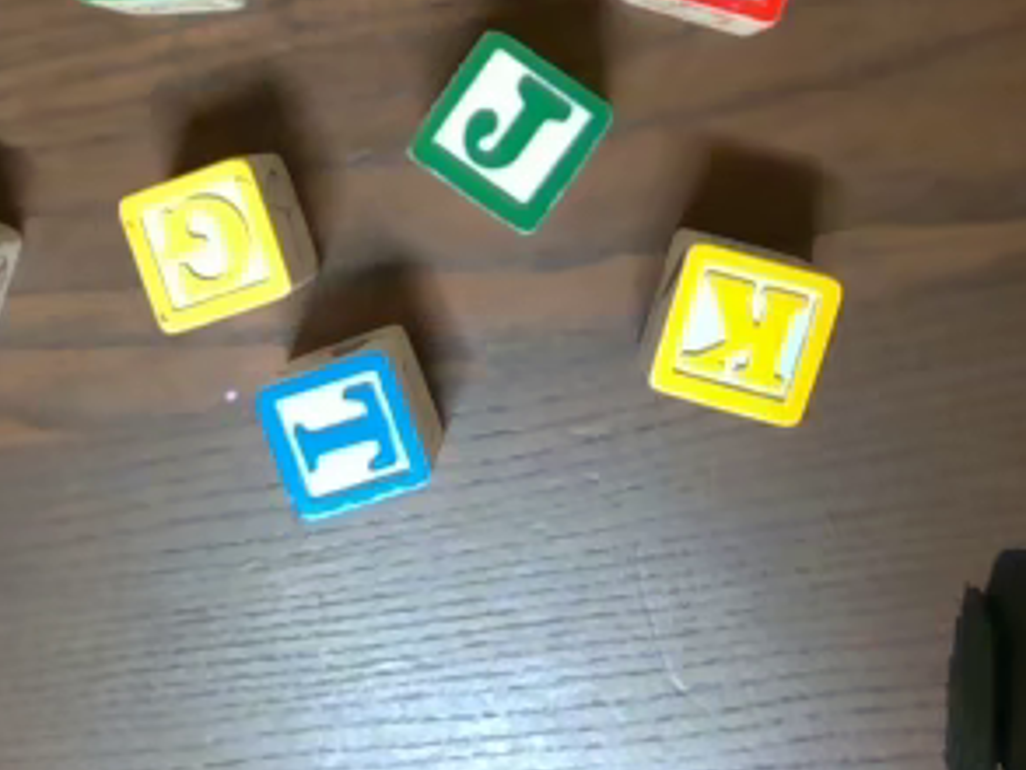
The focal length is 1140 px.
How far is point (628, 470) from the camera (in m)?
0.257
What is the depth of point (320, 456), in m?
0.237
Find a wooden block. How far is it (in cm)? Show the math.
Pixel: (744, 313)
Endpoints: (653, 304), (821, 354)
Apparent size = sqrt((821 - 653)^2 + (354 - 304)^2) = 175 px
Physical size: about 3.3 cm
Depth = focal length * physical size / apparent size = 1140 * 3.3 / 175 = 21.5 cm
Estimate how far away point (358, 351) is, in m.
0.235
